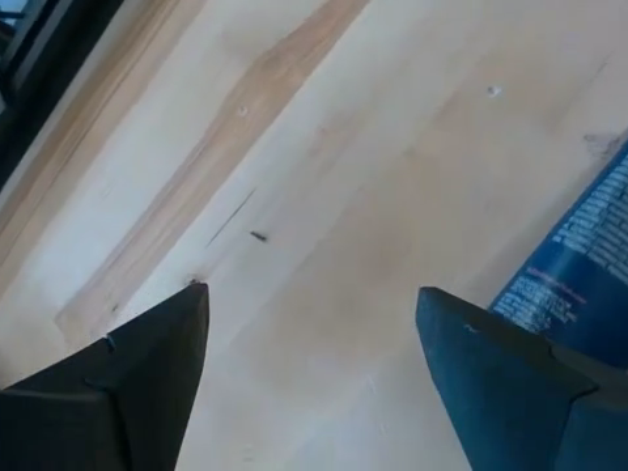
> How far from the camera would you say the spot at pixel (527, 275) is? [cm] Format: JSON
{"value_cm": 12.1}
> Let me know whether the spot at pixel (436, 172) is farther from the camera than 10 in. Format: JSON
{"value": false}
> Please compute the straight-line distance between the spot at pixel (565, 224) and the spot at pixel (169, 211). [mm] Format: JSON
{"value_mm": 134}
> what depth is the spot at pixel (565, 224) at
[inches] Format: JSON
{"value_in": 4.7}
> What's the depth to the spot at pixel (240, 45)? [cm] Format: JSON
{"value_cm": 16.1}
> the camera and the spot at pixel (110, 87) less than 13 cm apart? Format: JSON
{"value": false}
